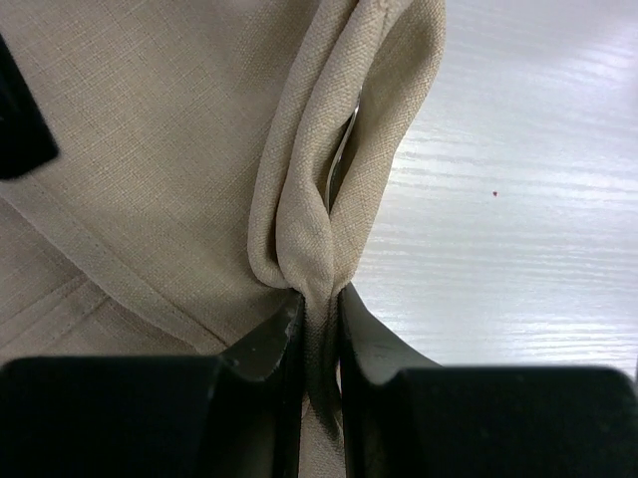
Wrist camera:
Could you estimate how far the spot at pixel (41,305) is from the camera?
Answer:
13 centimetres.
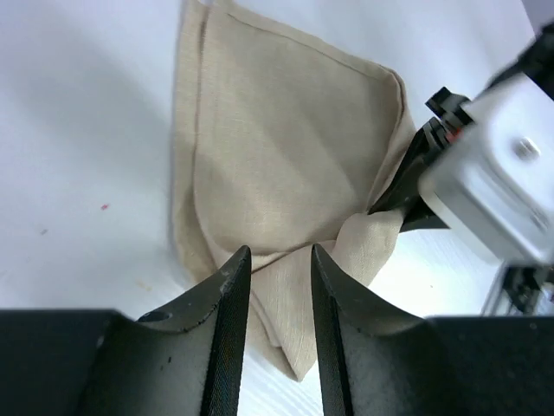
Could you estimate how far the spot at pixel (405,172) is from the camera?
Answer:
22 centimetres.
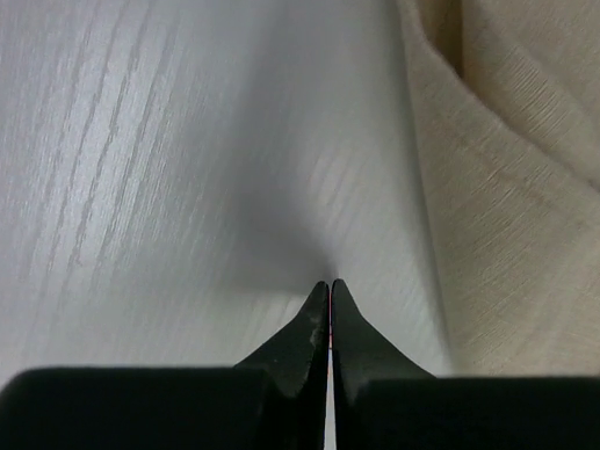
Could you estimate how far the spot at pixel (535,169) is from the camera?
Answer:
14 centimetres.
